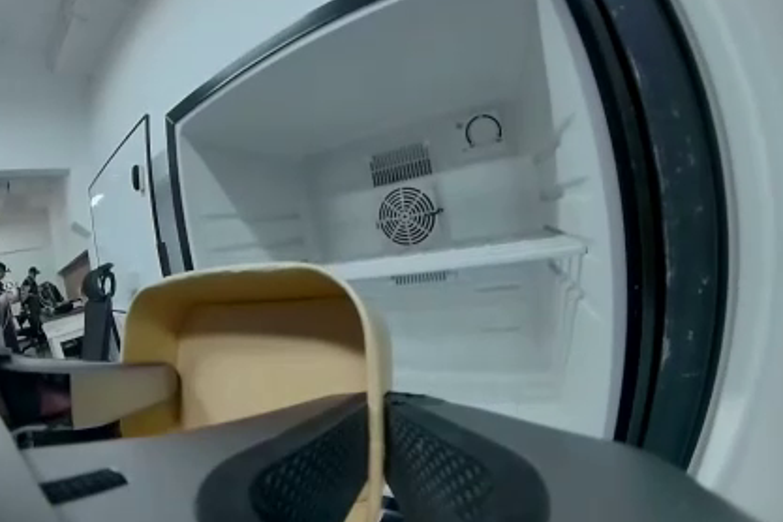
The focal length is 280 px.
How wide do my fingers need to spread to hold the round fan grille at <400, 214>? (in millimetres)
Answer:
roughly 83 millimetres
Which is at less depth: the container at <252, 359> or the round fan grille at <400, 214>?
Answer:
Going with the container.
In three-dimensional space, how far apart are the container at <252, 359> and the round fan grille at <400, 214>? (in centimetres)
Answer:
About 29.4 centimetres apart.
